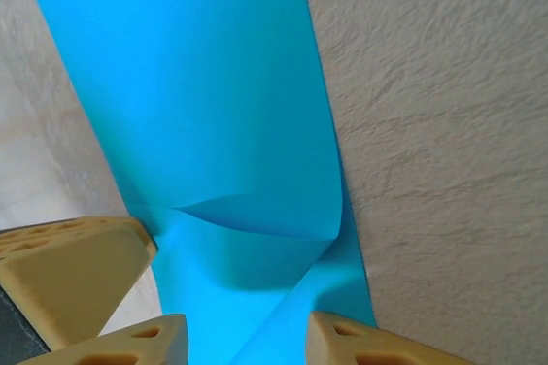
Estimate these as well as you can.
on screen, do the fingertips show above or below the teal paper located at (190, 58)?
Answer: below
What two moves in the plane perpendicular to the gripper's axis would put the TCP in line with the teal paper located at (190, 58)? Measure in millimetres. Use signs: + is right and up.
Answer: (-13, 61)
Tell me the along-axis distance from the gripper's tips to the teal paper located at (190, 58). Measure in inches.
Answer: 0.8
